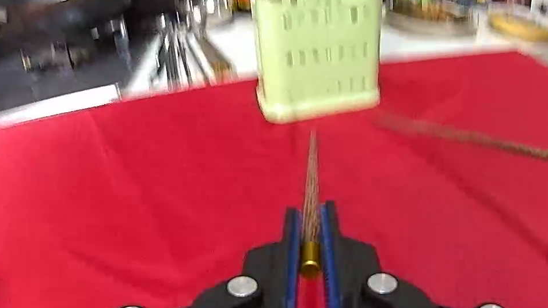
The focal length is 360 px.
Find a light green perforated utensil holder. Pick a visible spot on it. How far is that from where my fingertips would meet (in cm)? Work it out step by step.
Where the fingertips would meet: pixel (305, 224), depth ~ 13.1 cm
Light green perforated utensil holder: pixel (318, 46), depth ~ 36.4 cm
Forward = object depth - fingertip depth = 36.4 - 13.1 = 23.3 cm
Right of the fingertips ~ 1.3 cm
Down from the fingertips ~ -12.4 cm
Total distance = sqrt(forward**2 + right**2 + down**2) = sqrt(23.3**2 + 1.3**2 + (-12.4)**2) = 26.4 cm
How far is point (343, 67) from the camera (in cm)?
38.6
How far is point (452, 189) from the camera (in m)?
0.28
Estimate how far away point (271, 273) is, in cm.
8.4
